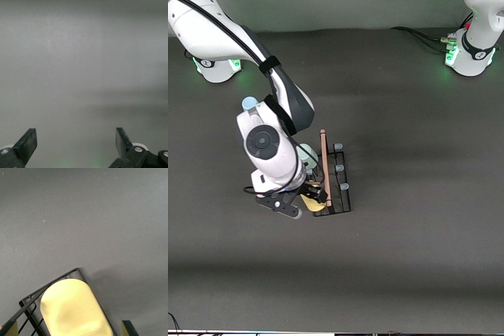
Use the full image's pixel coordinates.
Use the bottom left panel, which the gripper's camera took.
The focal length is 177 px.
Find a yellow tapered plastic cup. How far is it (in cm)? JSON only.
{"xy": [74, 330], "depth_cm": 17.5}
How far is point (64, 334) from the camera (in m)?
0.18
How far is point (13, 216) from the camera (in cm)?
31.8
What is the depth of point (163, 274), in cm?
30.6
